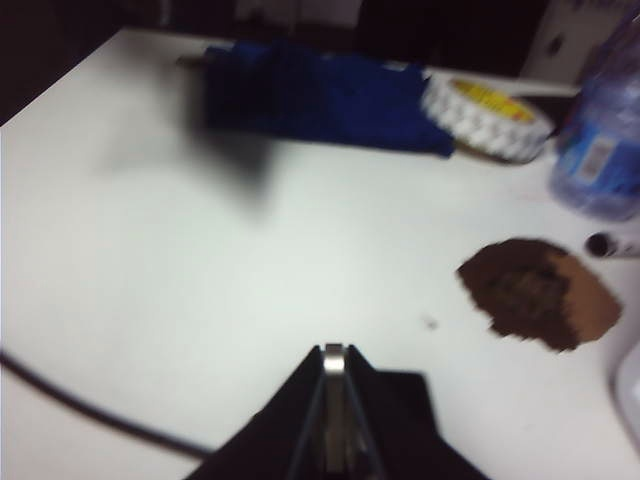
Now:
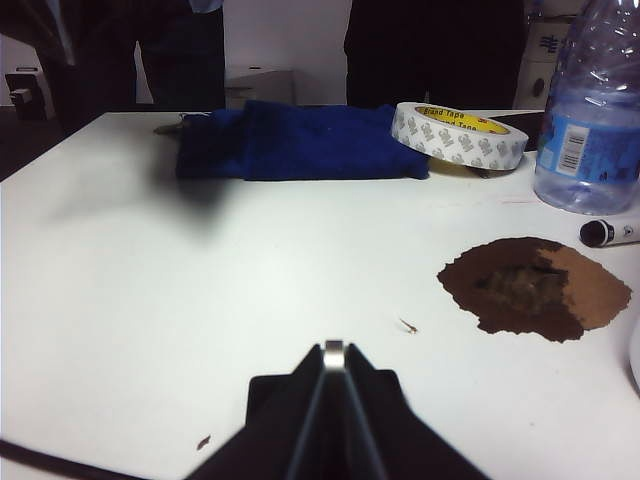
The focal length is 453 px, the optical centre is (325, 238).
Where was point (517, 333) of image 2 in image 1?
[524, 338]
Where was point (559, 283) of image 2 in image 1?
[560, 292]
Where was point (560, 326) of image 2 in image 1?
[559, 335]
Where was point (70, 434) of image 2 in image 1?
[137, 397]
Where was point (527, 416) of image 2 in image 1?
[523, 418]
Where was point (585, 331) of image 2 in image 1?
[579, 343]
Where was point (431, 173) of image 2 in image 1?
[454, 155]
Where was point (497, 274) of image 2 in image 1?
[508, 276]
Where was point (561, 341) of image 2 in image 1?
[559, 351]
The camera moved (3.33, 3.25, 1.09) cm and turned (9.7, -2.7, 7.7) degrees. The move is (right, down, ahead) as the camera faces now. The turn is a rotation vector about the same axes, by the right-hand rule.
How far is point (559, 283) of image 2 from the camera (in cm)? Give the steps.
In image 1: (560, 292)
Lens distortion: small
Corrected for the turn = (560, 292) rotated by (-9.7, 2.7, -7.7) degrees = (606, 339)
Shift in y = 339 − 283 = 56 px
Pixels from centre = 339 − 238 = 101 px
Depth = (focal length × move down − pixels from centre × move ahead) ÷ shift = (453 × 3.25 − 101 × 1.09) ÷ 56 = (1472.25 − 110.09) ÷ 56 = 1362.16 ÷ 56 = 24.3 cm
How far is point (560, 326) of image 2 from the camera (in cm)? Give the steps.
In image 1: (559, 335)
Lens distortion: small
Corrected for the turn = (559, 335) rotated by (-9.7, 2.7, -7.7) degrees = (616, 386)
Shift in y = 386 − 326 = 60 px
Pixels from centre = 386 − 238 = 148 px
Depth = (focal length × move down − pixels from centre × move ahead) ÷ shift = (453 × 3.25 − 148 × 1.09) ÷ 60 = (1472.25 − 161.32) ÷ 60 = 1310.93 ÷ 60 = 21.8 cm
